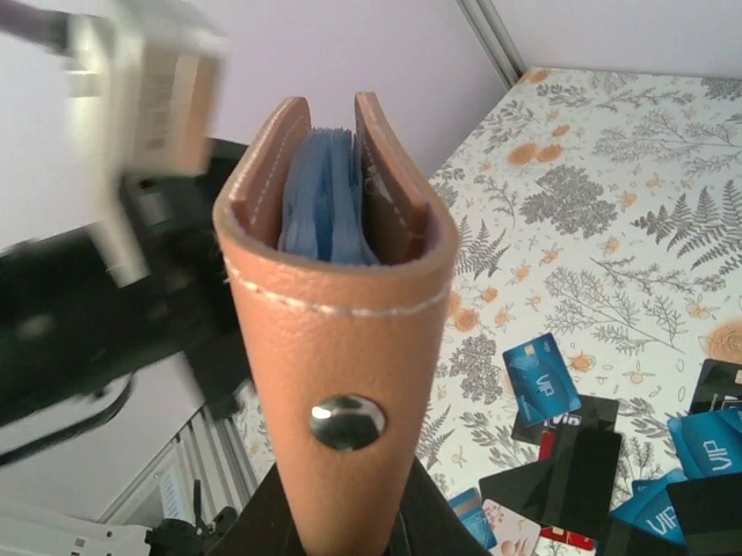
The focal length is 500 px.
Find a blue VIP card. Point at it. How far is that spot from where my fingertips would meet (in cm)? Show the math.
Where the fingertips would meet: pixel (353, 459), depth ~ 9.5 cm
Blue VIP card: pixel (540, 379), depth ~ 47.5 cm
Ahead = object depth - fingertip depth = 47.5 - 9.5 = 38.0 cm
Right of the fingertips ~ 18.8 cm
Down from the fingertips ~ 5.9 cm
Distance = sqrt(ahead**2 + right**2 + down**2) = sqrt(38.0**2 + 18.8**2 + 5.9**2) = 42.8 cm
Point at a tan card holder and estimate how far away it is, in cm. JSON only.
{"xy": [342, 323], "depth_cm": 4.0}
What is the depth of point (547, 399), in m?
0.46
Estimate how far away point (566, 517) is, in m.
0.40
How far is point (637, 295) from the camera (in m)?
0.46
